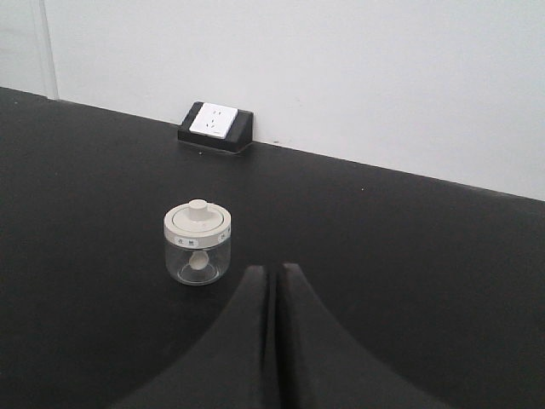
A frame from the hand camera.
Input: how wide would u say the jar seen at <197, 225> is
Report lengths in mm.
Output: 74
Input: depth of the jar seen at <197, 225>
Report lengths in mm.
Output: 486
